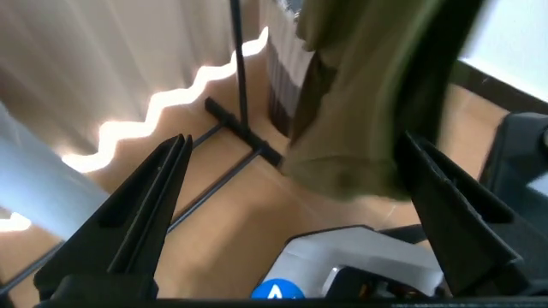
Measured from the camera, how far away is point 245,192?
2.734 ft

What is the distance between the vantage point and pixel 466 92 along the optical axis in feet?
3.712

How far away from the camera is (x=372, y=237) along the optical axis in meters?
0.527

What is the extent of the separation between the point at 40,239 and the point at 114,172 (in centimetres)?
23.8

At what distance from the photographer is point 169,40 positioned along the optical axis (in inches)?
28.72

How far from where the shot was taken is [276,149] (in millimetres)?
894

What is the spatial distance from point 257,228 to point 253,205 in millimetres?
69

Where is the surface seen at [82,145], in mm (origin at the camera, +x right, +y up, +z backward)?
(-496, 21, -725)

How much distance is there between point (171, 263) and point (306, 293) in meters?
0.402

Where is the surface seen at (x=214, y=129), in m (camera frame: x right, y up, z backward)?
(-0.189, 0.080, -0.919)

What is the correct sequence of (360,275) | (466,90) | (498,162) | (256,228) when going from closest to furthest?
(498,162) → (360,275) → (256,228) → (466,90)

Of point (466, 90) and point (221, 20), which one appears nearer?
point (221, 20)

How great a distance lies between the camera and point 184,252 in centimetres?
73.5

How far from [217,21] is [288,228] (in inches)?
24.74

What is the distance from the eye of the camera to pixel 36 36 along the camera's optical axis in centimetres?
51.9

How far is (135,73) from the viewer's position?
72.2 cm

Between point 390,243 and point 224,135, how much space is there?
23.22 inches

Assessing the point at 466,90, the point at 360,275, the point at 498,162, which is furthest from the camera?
the point at 466,90

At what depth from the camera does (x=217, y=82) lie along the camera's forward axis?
967 mm

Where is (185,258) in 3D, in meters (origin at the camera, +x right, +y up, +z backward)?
(-0.227, -0.275, -0.728)

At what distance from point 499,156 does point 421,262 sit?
0.237 meters

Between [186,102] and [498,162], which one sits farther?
[186,102]

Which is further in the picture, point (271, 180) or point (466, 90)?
point (466, 90)
